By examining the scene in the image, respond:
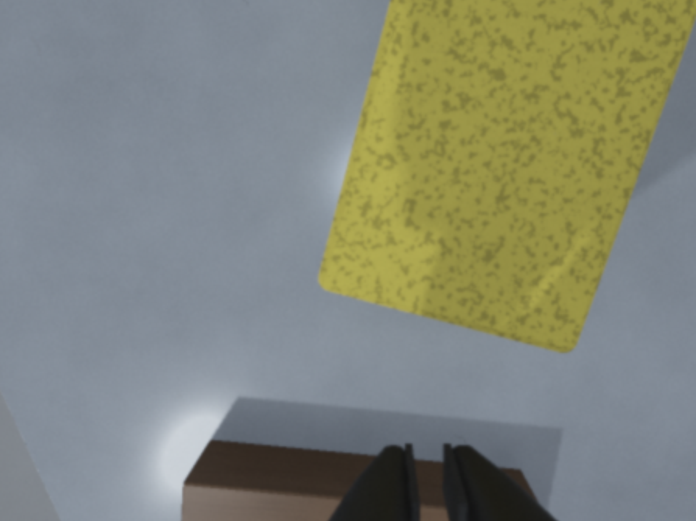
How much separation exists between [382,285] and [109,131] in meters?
0.098

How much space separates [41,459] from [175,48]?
0.462 feet

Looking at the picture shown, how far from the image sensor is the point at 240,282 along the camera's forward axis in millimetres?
147

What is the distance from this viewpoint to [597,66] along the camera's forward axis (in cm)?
9.4

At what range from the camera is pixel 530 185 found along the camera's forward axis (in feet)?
0.322

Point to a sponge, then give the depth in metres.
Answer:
(516, 104), 0.096 metres

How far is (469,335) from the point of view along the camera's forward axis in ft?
0.479

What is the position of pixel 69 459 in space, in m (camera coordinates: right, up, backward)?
(-0.093, -0.067, -0.159)

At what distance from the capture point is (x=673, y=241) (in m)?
0.139

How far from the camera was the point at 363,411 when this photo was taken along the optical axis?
15.2cm

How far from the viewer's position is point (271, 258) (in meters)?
0.145

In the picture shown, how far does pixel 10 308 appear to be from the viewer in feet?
0.496

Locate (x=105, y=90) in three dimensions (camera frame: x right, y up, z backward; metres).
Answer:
(-0.071, 0.050, -0.139)
